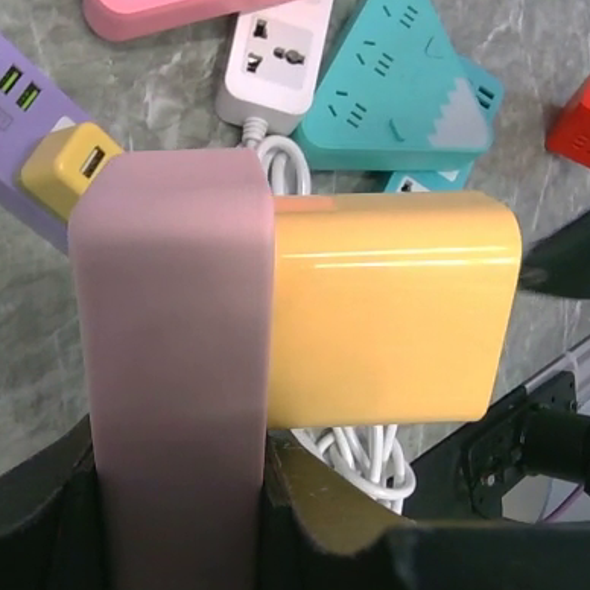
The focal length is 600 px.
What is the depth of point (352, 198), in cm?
10.5
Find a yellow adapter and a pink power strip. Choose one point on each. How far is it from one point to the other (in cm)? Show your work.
Yellow adapter: pixel (396, 283), depth ≈ 9.5 cm
Pink power strip: pixel (130, 2), depth ≈ 26.2 cm
Offset in the image plane ≈ 15.5 cm
Depth offset = 26.2 - 9.5 = 16.7 cm
Distance = √(offset in the image plane² + depth offset²) = √(15.5² + 16.7²) = 22.8 cm
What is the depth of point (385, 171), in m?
0.408
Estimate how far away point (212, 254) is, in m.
0.076
